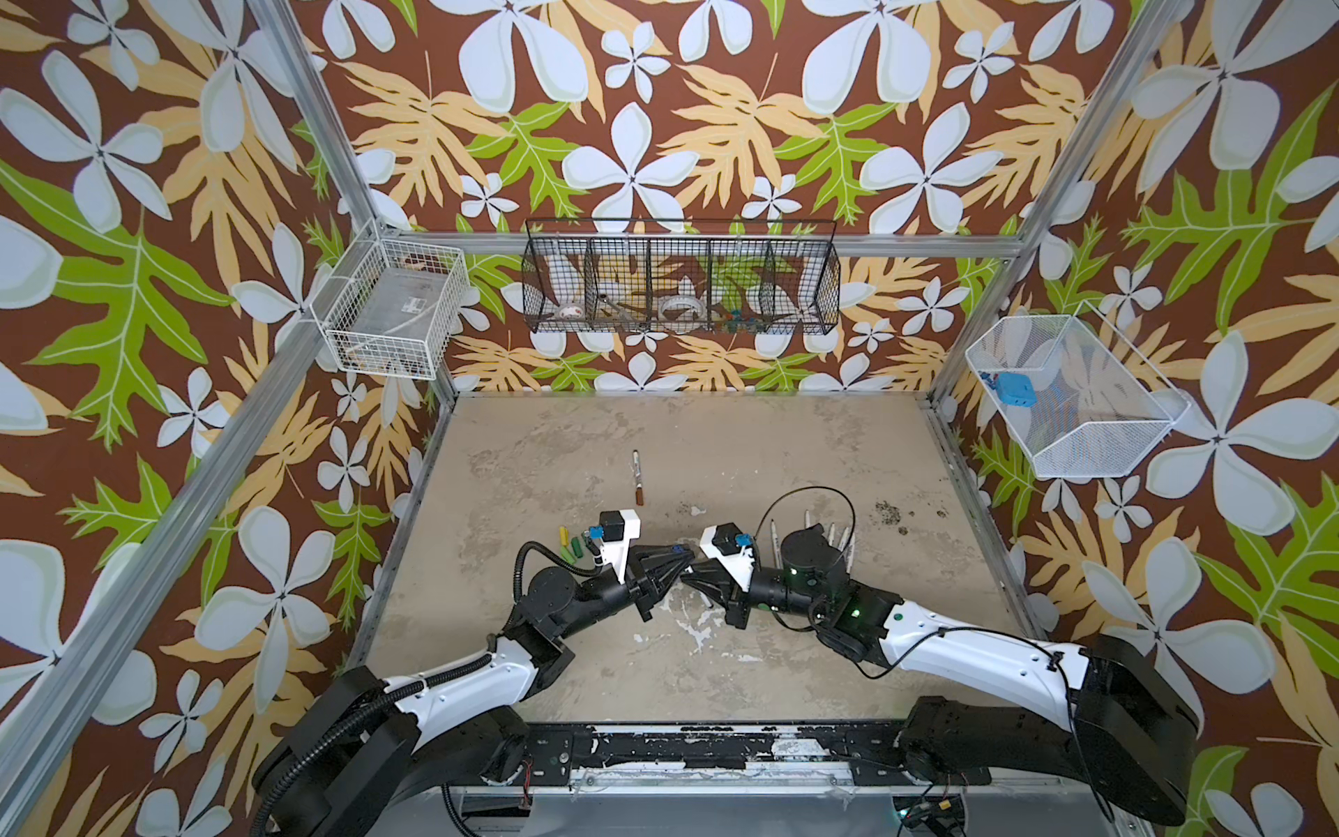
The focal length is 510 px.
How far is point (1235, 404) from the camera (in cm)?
59.5
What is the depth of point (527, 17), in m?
0.697
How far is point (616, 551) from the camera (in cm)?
65.3
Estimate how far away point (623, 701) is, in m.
0.811
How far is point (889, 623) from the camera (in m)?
0.573
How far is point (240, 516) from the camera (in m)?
0.646
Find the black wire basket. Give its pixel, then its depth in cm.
(651, 275), 98.3 cm
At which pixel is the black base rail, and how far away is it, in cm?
(802, 755), 76.6 cm
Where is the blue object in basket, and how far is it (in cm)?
(1015, 388), 87.3 cm
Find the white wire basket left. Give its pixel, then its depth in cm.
(393, 310), 86.9 cm
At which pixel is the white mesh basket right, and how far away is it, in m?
(1100, 410), 0.787 m
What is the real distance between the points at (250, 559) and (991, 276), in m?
1.326
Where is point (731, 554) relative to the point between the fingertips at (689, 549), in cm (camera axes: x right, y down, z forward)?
5.0, -1.0, -7.9
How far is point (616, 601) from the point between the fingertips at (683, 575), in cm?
11.5
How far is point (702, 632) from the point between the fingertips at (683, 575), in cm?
19.3
